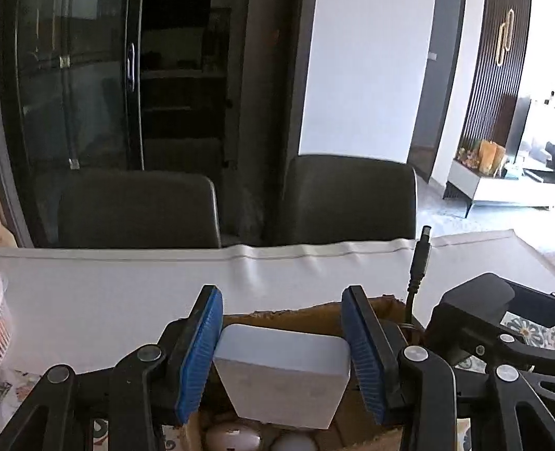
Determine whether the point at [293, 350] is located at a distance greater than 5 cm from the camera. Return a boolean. True
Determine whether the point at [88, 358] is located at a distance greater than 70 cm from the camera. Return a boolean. False
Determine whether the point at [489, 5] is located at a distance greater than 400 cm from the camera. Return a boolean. False
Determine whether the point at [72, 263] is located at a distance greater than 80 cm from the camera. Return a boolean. False
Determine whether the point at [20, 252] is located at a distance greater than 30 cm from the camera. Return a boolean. True
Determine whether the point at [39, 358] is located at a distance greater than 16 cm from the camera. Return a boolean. True
